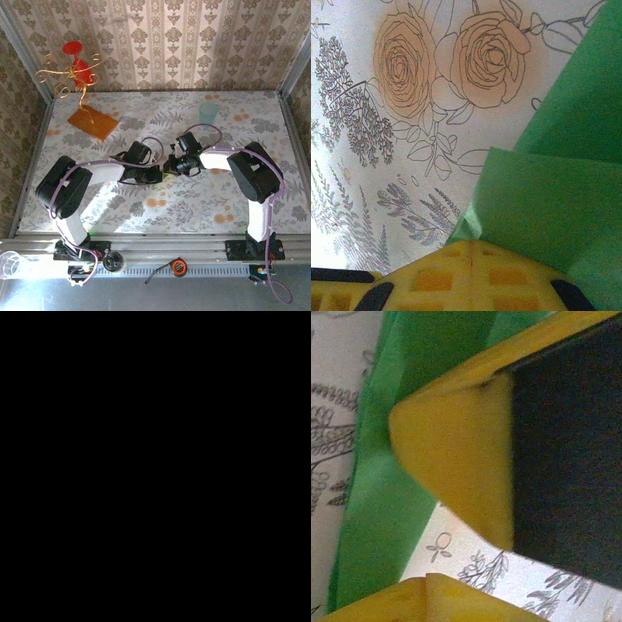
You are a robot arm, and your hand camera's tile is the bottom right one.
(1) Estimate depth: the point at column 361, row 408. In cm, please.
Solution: ~8.3 cm
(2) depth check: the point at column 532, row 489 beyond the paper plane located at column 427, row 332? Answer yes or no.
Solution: No
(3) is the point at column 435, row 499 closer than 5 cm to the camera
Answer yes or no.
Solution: No
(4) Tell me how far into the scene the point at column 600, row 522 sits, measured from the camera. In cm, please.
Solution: ~6.5 cm
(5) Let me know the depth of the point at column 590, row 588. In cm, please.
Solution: ~18.9 cm
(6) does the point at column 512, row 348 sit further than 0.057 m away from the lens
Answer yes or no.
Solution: Yes
